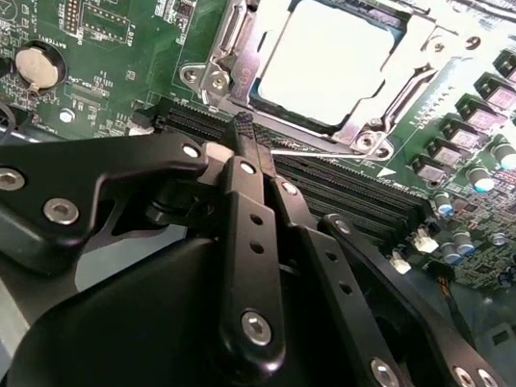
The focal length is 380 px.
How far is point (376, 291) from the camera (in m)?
0.100
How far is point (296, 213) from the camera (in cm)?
11.4
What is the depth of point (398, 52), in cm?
14.0
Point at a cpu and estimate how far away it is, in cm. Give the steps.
Position in the image: (324, 56)
Edge pixels: (301, 114), (349, 12)
Span in the image = sqrt((349 - 301)^2 + (114 - 12)^2) = 113 px
Physical span: about 4.3 cm
Distance from the camera = focal length * physical span / span in the image = 380 * 4.3 / 113 = 14.5 cm
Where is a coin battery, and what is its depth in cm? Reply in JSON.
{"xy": [38, 67], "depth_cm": 17.1}
